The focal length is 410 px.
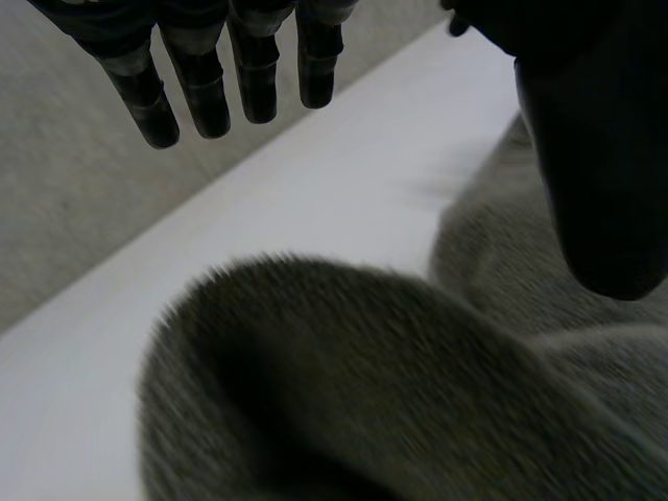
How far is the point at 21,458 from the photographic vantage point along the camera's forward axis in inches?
13.41

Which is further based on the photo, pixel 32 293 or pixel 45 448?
pixel 32 293

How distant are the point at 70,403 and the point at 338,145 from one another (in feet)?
1.450

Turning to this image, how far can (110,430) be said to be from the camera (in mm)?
314

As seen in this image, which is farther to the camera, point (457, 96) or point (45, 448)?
point (457, 96)

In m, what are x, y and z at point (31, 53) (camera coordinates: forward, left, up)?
(0.540, 0.403, 0.266)

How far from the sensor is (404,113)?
586 mm

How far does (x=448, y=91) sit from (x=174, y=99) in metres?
0.423

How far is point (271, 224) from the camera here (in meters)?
0.480

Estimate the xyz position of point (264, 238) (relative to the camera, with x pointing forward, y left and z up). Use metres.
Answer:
(0.458, 0.079, 0.017)

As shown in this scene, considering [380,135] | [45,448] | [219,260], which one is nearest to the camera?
[45,448]

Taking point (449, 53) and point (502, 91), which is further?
point (449, 53)

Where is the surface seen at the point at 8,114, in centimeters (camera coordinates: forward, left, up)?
(54.3, 43.6, 18.7)

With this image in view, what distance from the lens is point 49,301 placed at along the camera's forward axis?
619 mm

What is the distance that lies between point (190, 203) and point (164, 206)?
0.144 ft

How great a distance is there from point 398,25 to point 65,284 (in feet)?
2.610

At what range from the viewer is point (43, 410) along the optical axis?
15.05 inches

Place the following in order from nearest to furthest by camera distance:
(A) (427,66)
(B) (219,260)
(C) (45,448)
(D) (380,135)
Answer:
1. (C) (45,448)
2. (B) (219,260)
3. (D) (380,135)
4. (A) (427,66)

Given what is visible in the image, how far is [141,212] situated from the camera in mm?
667

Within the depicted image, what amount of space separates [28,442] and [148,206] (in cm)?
40.1

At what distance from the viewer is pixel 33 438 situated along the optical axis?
355mm

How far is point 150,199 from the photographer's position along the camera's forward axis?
67.0cm

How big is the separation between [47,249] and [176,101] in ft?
0.984
